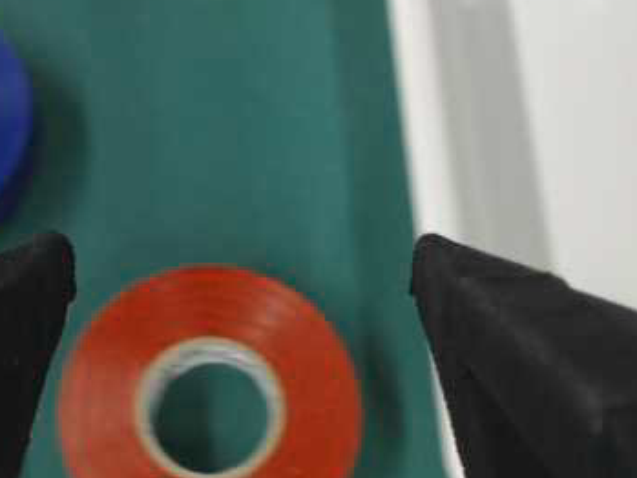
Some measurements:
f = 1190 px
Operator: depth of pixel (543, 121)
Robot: 339 millimetres.
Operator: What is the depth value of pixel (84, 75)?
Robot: 339 millimetres.
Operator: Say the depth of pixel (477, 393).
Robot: 132 millimetres.
